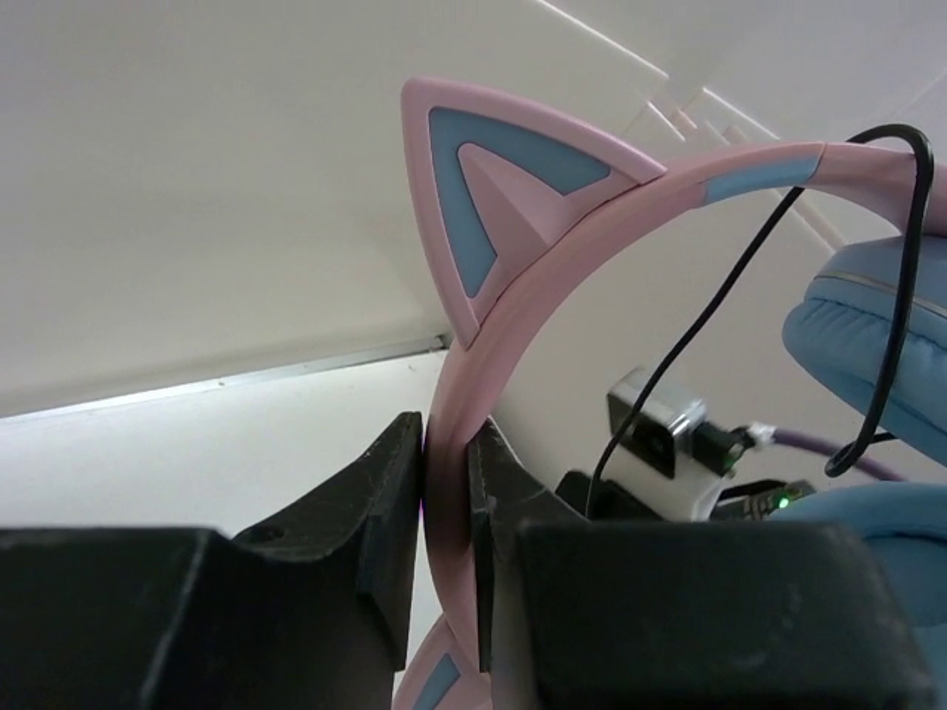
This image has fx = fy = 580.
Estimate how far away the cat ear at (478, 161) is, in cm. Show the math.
True size ≈ 4.3 cm
Endpoints: (408, 82), (552, 245)
Apparent size = √((552 − 408)² + (245 − 82)²) = 217 px
Depth = focal length × true size ÷ apparent size = 580 × 4.3 ÷ 217 = 11.5 cm
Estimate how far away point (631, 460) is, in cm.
29.1
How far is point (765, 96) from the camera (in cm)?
80.9
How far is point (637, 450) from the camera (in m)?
0.287
